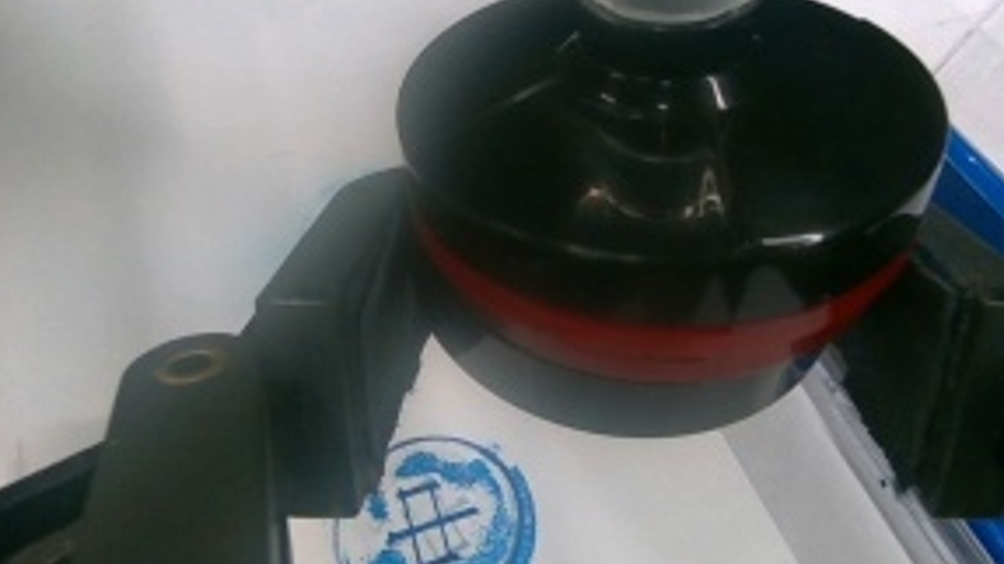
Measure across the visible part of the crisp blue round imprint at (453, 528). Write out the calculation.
Actual size ≈ 4.2 cm
Opposite edges: (337, 528), (533, 528)
Size in pixels = 533 - 337 = 196 px
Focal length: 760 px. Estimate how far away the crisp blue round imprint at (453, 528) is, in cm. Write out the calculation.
Distance = focal length · actual size / size in pixels = 760 · 4.2 / 196 = 16.3 cm
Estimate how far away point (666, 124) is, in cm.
7.9
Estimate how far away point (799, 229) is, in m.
0.07
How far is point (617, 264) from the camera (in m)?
0.07
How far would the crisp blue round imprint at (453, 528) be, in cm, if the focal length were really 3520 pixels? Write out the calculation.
Distance = focal length · actual size / size in pixels = 3520 · 4.2 / 196 = 75.4 cm
